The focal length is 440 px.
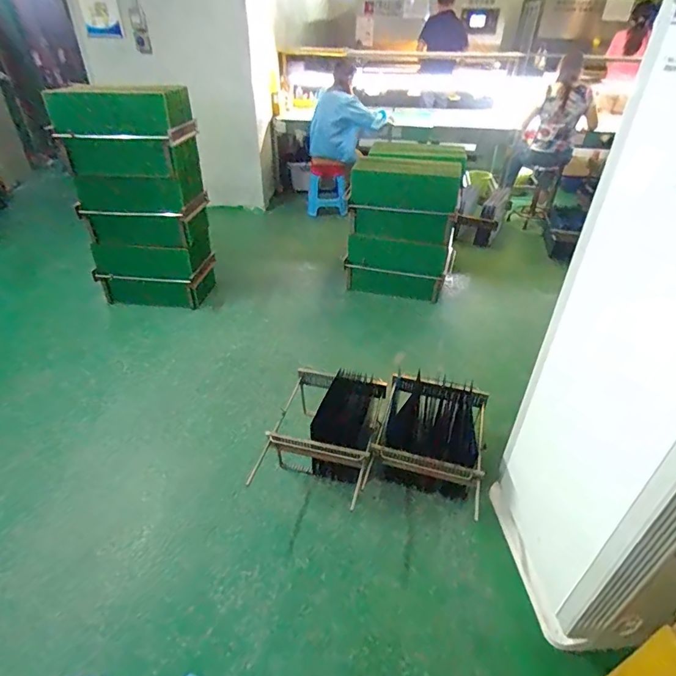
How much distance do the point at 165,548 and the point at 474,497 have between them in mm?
1209

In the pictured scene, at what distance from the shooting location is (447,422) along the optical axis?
190.4 cm

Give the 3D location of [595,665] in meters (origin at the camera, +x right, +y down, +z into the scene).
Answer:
(0.811, 1.033, 1.384)

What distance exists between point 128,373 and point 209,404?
606 millimetres

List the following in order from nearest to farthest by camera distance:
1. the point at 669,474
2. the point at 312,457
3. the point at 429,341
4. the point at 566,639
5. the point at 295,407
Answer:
the point at 669,474 → the point at 566,639 → the point at 312,457 → the point at 295,407 → the point at 429,341

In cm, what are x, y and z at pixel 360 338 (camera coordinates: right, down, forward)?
(13.6, 0.2, 260.6)

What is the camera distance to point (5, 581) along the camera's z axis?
163.8 cm

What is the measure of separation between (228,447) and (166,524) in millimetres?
423

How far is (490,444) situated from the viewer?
6.583 feet

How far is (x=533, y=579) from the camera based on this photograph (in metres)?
1.518

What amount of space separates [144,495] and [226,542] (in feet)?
1.624

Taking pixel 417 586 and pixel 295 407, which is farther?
pixel 295 407

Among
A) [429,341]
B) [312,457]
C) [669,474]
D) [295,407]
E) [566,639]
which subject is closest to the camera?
[669,474]

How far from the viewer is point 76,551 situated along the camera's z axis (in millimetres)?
1733

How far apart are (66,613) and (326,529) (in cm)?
95.0

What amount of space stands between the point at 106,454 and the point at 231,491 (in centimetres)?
75.8

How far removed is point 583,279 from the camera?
1181 millimetres

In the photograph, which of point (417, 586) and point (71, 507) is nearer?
point (417, 586)

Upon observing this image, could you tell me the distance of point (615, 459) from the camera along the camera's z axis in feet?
4.204

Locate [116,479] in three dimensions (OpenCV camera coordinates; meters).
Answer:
(-1.025, 0.655, 2.034)

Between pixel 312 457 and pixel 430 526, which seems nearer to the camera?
pixel 430 526

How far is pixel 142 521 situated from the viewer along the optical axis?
1806 millimetres

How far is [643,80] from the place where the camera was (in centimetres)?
94.8
